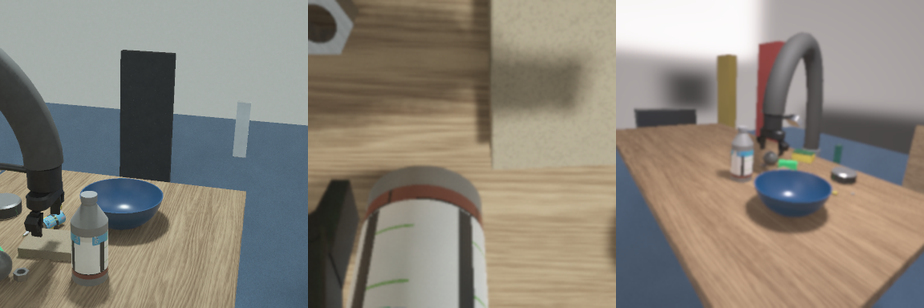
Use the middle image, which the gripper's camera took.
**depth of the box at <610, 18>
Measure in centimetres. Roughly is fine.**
The depth of the box at <610, 18> is 16 centimetres.

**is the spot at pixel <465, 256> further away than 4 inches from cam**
yes

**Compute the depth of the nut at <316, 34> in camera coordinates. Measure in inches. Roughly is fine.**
The nut at <316, 34> has a depth from the camera of 7 inches.

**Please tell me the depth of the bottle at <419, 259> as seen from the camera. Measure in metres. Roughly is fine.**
Looking through the camera, the bottle at <419, 259> is about 0.19 metres away.

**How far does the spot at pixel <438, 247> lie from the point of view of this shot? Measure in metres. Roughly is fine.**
In this image, the depth of the spot at pixel <438, 247> is roughly 0.20 metres.

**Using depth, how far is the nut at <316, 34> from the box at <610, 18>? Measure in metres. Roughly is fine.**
The actual distance between the nut at <316, 34> and the box at <610, 18> is close to 0.12 metres.

